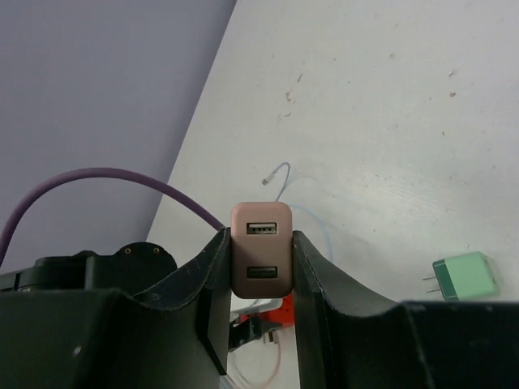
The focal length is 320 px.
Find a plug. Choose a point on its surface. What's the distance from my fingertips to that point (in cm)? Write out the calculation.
Where the fingertips would meet: pixel (263, 238), depth ≈ 14.9 cm
Plug: pixel (260, 224), depth ≈ 13.2 cm
Forward = object depth - fingertip depth = 13.2 - 14.9 = -1.7 cm
Right of the fingertips ≈ -0.1 cm
Down from the fingertips ≈ -0.7 cm
Distance = √(forward² + right² + down²) = √((-1.7)² + (-0.1)² + (-0.7)²) = 1.8 cm
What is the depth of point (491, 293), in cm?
29.8
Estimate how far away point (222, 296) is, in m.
0.07
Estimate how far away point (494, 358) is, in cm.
3.1
